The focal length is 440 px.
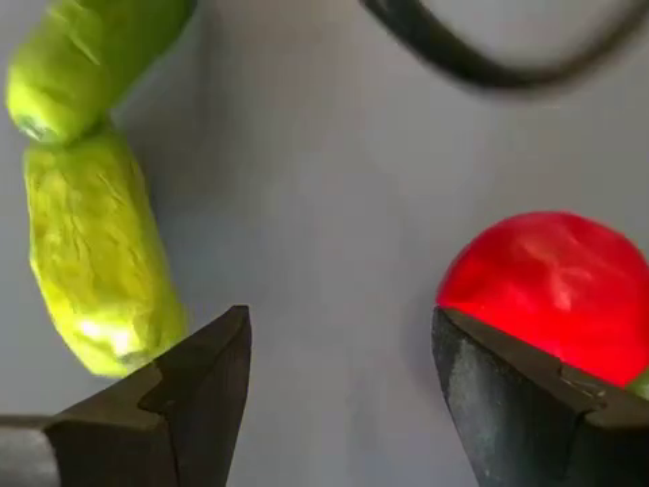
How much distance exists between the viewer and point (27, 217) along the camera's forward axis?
0.615ft

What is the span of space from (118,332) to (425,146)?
159 mm

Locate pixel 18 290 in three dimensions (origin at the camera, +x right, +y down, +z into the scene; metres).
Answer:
(-0.127, 0.019, 0.174)

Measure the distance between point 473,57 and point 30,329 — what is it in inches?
9.92

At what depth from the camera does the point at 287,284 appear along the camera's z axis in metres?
0.184

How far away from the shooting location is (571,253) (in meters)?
0.134

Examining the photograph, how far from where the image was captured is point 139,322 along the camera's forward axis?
142mm

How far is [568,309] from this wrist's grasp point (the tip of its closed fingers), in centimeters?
6.5

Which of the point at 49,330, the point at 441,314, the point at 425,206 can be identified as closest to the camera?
the point at 441,314

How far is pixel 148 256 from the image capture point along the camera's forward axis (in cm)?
15.0

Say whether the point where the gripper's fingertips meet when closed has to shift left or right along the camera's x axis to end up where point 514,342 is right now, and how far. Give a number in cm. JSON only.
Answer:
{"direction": "right", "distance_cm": 3.1}

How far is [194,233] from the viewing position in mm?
190

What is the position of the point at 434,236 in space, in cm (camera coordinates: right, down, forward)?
(4.9, -0.3, 19.7)

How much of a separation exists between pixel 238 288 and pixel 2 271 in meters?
0.101

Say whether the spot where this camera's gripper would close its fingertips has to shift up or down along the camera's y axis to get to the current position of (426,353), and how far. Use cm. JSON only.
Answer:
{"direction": "down", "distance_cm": 2.4}

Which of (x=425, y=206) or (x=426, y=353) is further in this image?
(x=425, y=206)

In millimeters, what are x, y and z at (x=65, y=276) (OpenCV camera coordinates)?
(-86, 11, 141)

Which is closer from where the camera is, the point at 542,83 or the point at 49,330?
the point at 49,330

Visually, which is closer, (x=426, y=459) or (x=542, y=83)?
(x=426, y=459)

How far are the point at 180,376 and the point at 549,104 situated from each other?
23.4cm

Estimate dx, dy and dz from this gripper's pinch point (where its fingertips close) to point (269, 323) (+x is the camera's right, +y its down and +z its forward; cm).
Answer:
(-2.7, 1.2, 6.7)

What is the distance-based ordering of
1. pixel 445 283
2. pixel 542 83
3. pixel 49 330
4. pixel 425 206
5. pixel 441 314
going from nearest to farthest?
pixel 441 314, pixel 445 283, pixel 49 330, pixel 425 206, pixel 542 83

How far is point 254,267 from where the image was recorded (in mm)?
186

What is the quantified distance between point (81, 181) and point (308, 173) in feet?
0.317

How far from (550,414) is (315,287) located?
4.98 inches

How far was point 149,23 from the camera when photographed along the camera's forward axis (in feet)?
0.574

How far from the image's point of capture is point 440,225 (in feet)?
0.655
